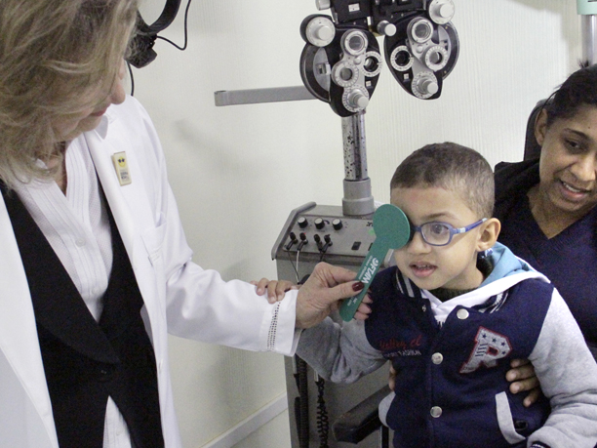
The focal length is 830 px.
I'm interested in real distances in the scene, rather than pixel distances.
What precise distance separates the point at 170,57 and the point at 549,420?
123 cm

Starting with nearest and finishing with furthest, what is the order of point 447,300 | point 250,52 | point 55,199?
point 55,199
point 447,300
point 250,52

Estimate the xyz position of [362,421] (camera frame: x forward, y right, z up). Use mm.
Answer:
(1644, 128, -394)

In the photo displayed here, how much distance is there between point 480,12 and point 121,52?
1.68 meters

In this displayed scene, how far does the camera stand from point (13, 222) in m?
1.25

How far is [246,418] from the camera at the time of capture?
95.4 inches

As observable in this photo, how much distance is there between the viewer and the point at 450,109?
2.69 m

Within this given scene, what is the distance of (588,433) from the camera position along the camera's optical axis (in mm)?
1419

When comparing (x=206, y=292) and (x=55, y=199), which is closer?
(x=55, y=199)

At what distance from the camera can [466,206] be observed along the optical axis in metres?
1.41

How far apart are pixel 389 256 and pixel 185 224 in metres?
0.60

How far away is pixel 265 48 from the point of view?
238 centimetres

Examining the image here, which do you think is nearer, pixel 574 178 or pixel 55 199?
pixel 55 199

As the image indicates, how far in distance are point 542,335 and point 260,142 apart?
3.84 ft

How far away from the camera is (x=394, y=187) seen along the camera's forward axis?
4.74 feet

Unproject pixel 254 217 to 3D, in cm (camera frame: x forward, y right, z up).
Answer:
(239, -13, 2)

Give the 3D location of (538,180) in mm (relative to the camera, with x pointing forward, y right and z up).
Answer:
(1785, 517, 94)

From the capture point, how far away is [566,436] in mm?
1402

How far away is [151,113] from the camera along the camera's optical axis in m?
2.03

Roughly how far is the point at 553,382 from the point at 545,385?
20mm

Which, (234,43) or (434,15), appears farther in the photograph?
(234,43)

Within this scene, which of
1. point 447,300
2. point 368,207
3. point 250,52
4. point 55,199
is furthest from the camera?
point 250,52

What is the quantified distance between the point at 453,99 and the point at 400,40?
0.95m
